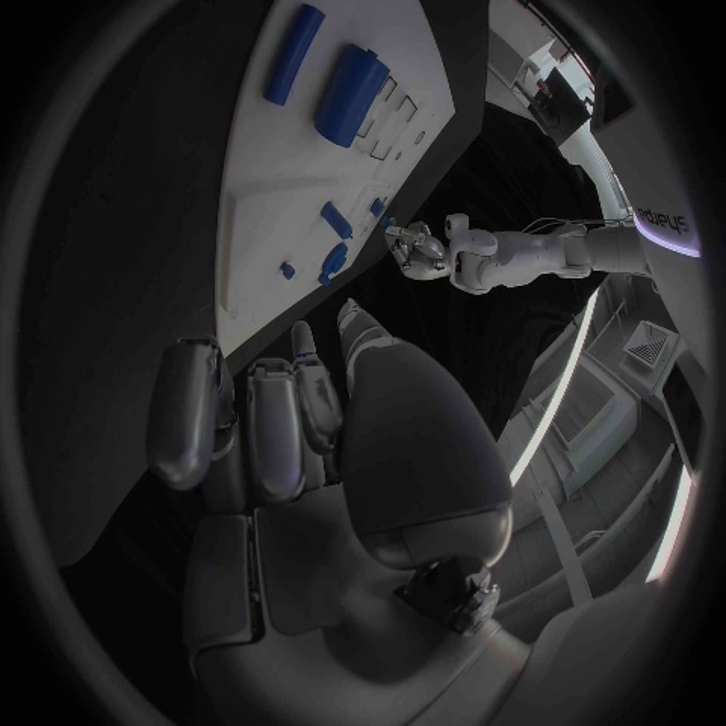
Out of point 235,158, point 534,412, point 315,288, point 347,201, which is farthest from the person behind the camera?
point 534,412

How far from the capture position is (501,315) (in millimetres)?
981

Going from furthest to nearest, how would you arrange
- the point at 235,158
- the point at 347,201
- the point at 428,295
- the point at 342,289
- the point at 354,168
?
1. the point at 428,295
2. the point at 342,289
3. the point at 347,201
4. the point at 354,168
5. the point at 235,158

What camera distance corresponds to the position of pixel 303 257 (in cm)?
24.4

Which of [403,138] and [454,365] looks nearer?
[403,138]

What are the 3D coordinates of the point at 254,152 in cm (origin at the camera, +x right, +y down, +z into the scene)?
(-7.1, -11.5, 10.0)

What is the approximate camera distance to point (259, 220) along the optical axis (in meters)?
0.139

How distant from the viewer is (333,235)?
30.3cm

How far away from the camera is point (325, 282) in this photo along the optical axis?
15.26 inches

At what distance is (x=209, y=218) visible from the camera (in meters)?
0.115

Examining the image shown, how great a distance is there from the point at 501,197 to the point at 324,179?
129.2 centimetres

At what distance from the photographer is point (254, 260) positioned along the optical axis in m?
0.169

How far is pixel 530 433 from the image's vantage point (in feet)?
5.595

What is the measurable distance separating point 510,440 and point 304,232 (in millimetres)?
2556

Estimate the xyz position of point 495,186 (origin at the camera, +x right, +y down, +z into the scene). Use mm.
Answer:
(810, -833, 868)

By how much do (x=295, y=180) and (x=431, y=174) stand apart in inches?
19.79

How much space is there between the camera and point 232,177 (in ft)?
0.332

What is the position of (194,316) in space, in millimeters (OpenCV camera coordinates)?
(-166, -37, 165)

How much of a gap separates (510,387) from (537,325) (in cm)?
36.5

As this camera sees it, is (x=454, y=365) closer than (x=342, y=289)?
No

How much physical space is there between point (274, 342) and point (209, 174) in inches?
14.37

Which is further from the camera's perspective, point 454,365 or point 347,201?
point 454,365

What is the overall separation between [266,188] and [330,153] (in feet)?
0.242
